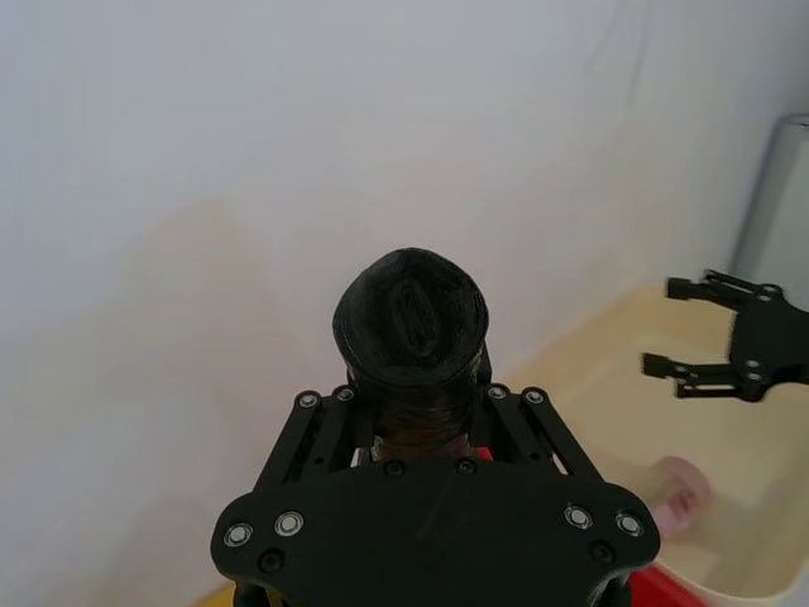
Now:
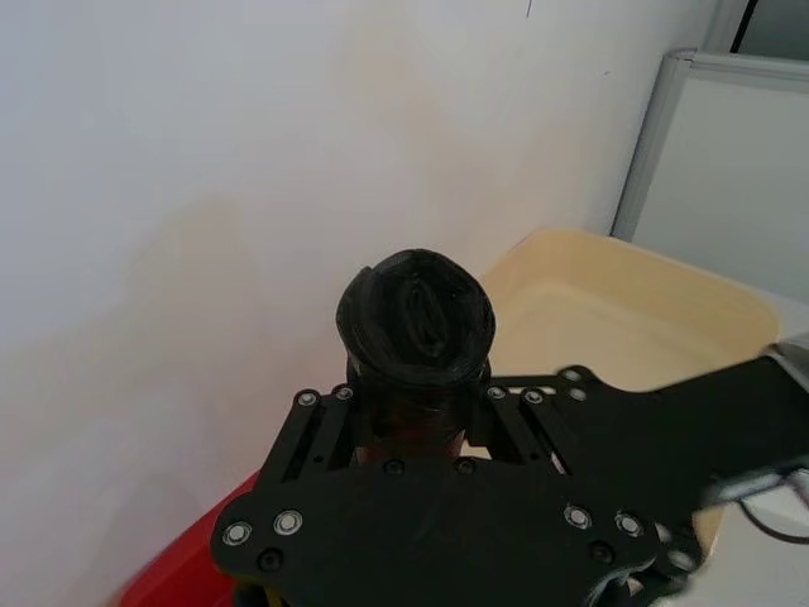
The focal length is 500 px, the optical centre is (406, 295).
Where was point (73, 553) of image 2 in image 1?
hidden
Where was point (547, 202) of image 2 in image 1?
[652, 263]
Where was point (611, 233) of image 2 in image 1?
hidden
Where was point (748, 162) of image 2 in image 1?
out of view
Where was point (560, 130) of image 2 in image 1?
[663, 198]
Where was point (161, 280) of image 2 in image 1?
hidden
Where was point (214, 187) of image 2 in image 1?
[382, 256]
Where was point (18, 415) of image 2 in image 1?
[254, 407]
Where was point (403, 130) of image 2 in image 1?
[519, 208]
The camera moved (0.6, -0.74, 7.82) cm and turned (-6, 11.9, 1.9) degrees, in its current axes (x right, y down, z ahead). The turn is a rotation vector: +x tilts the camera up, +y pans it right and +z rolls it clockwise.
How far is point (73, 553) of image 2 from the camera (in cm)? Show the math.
Same point in image 1: hidden, so can't triangulate
Depth ≈ 23.0 cm
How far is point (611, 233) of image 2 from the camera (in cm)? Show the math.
Same point in image 1: hidden, so can't triangulate
Depth ≈ 88.9 cm
